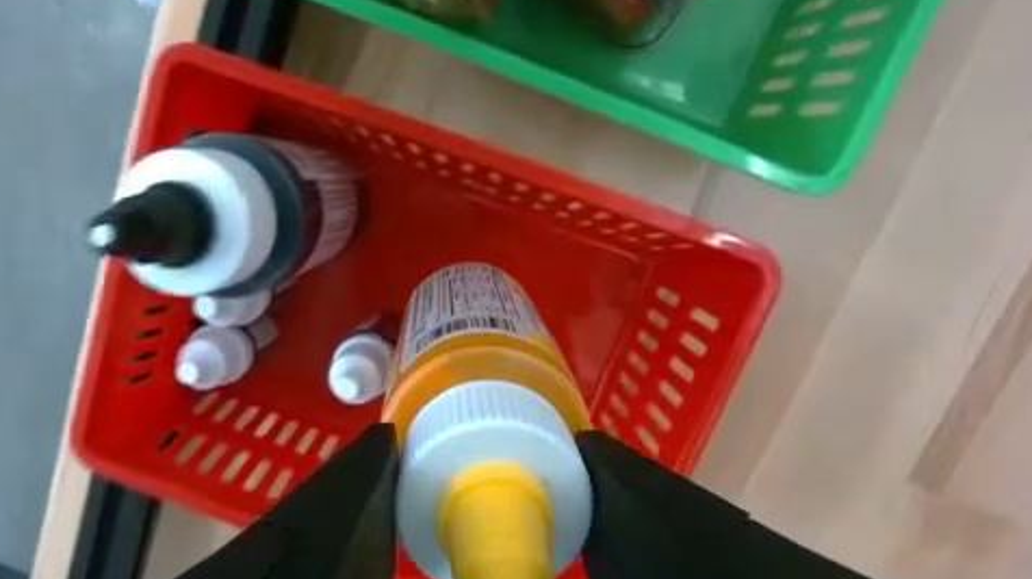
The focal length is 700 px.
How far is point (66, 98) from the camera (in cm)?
105.5
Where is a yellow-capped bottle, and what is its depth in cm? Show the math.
Position in the image: (486, 410)
Edge pixels: (403, 465), (579, 460)
Size in pixels = √((579 - 403)² + (465 - 460)²) = 176 px
Actual size ≈ 2.3 cm
Depth = focal length × actual size / size in pixels = 700 × 2.3 / 176 = 9.1 cm
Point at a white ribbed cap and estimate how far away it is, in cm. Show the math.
Position in the image: (360, 367)
Edge pixels: (349, 404), (372, 334)
Size in pixels = √((372 - 349)² + (404 - 334)²) = 74 px
Actual size ≈ 2.1 cm
Depth = focal length × actual size / size in pixels = 700 × 2.1 / 74 = 19.9 cm
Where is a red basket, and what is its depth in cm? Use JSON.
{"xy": [649, 287], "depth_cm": 21.3}
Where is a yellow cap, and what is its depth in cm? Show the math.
Position in the image: (495, 508)
Edge pixels: (452, 562), (551, 562)
Size in pixels = 551 - 452 = 99 px
Actual size ≈ 1.1 cm
Depth = focal length × actual size / size in pixels = 700 × 1.1 / 99 = 7.8 cm
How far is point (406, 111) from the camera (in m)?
0.214
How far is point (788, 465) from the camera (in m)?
0.225
